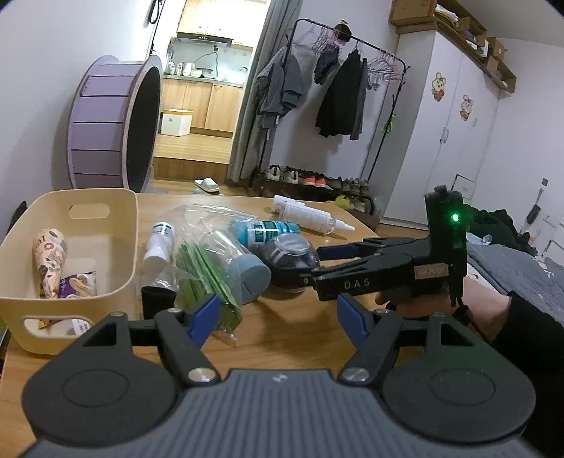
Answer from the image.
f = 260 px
which is nearer, the point at x=484, y=223 or the point at x=481, y=147
Answer in a sentence.

The point at x=484, y=223 is closer to the camera.

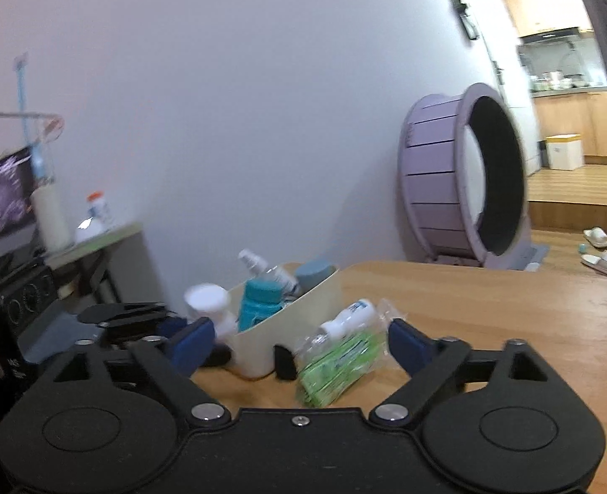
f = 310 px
which is nearer, the point at x=85, y=208 or the point at x=331, y=174
Answer in a sentence.

The point at x=85, y=208 is closer to the camera.

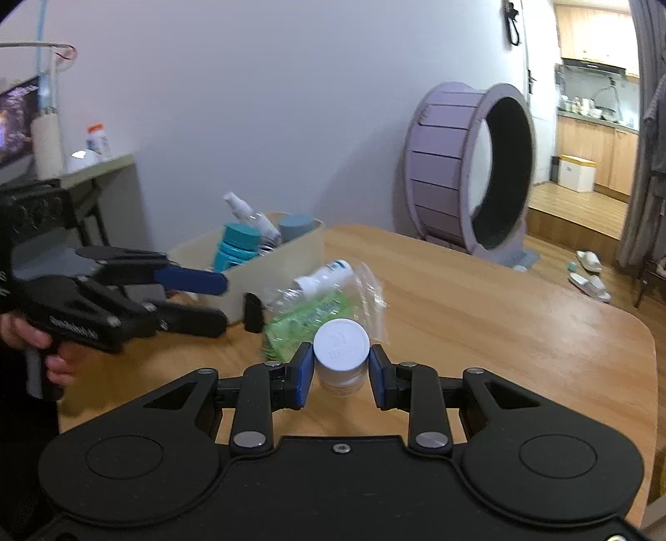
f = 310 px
which is nearer, the point at x=186, y=141 or the point at x=292, y=121
Answer in a sentence.

The point at x=186, y=141 is closer to the camera.

